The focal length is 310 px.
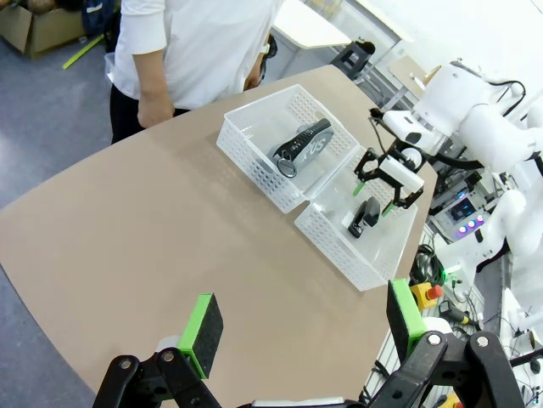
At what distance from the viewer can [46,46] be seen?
4.718 feet

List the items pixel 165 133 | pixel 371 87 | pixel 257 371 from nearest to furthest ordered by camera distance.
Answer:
pixel 257 371 < pixel 165 133 < pixel 371 87

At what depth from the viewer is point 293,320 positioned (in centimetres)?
47.1

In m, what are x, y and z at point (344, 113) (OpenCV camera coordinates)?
(0.224, -0.302, 0.921)

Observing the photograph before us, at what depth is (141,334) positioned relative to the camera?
1.148ft

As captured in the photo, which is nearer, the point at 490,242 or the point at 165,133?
the point at 165,133

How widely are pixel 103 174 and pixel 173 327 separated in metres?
0.255

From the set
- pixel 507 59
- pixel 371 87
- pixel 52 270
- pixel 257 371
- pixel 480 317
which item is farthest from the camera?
pixel 371 87

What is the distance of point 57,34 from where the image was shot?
144.5 centimetres

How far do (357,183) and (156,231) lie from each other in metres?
0.509

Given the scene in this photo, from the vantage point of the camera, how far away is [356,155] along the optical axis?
720 mm

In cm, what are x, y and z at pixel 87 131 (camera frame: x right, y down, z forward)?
(-100.3, -42.3, 142.4)

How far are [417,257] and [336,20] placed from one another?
3816 millimetres

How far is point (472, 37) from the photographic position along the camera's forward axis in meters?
2.583

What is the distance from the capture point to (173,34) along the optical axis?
511mm

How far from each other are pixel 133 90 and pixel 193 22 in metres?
0.222

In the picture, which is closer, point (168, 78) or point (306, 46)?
point (168, 78)

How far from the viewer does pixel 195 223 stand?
47.4cm

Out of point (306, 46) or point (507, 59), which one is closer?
point (306, 46)

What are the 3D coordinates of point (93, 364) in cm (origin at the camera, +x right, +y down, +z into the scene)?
(-21.9, 18.9, 29.8)

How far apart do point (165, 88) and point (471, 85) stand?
0.580 metres

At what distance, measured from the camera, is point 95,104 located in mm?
1527

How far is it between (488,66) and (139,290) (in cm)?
390.4
